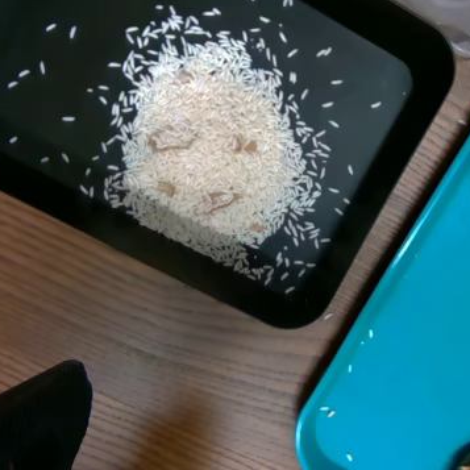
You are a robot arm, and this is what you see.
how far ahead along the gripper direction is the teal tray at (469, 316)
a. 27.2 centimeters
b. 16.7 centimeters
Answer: b
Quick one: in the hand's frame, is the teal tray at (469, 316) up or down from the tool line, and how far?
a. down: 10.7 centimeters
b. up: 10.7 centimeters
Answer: a
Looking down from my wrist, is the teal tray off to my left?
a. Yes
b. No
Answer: b
